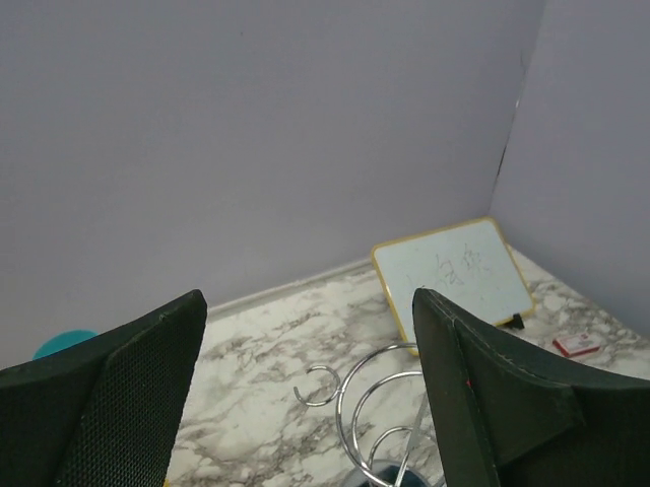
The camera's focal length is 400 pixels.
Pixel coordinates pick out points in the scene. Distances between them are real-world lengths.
Input: distance the spot at pixel (319, 278) and the spot at pixel (250, 60)
Output: I get 47.1 centimeters.
Input: distance the spot at pixel (371, 455) and the spot at pixel (28, 130)
Output: I get 64.2 centimeters.
Input: distance the spot at pixel (551, 136) and the spot at pixel (109, 406)
Output: I get 98.3 centimeters.
